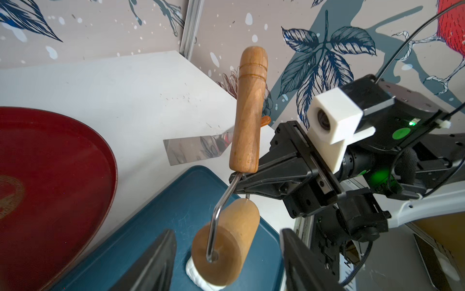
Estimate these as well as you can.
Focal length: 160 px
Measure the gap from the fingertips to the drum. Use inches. ~1.0 in
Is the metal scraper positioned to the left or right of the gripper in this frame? left
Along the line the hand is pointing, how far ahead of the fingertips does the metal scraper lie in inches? ~12.1 in
